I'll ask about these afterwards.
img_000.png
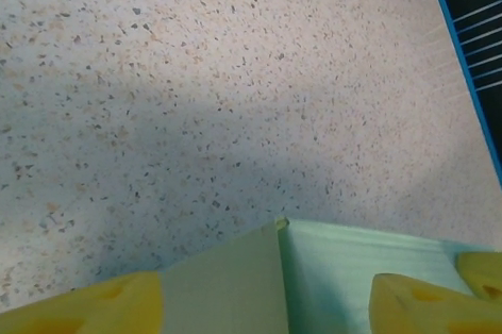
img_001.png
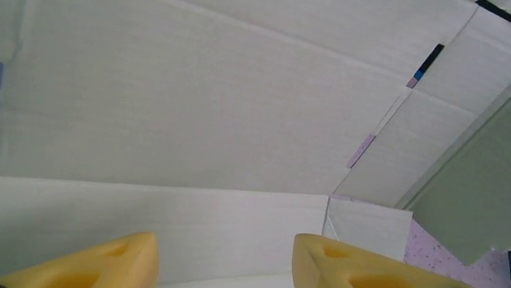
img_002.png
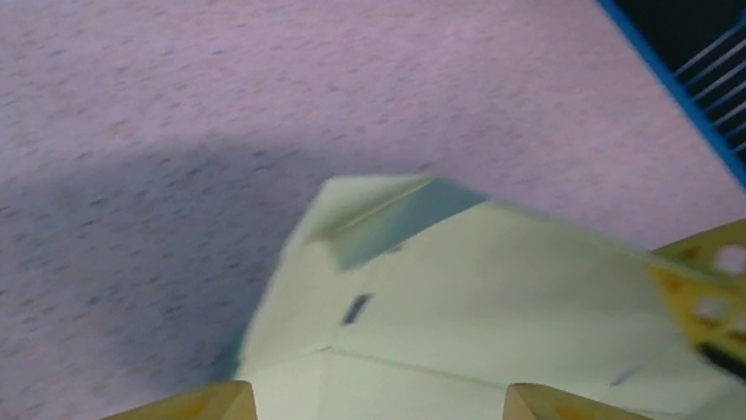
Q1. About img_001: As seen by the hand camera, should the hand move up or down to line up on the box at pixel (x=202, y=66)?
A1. up

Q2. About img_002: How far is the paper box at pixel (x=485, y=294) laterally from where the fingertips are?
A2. right: 4.4 cm

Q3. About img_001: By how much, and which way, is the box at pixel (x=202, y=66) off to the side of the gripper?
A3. left: 0.7 cm

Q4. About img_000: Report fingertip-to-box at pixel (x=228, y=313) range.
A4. 1.7 cm

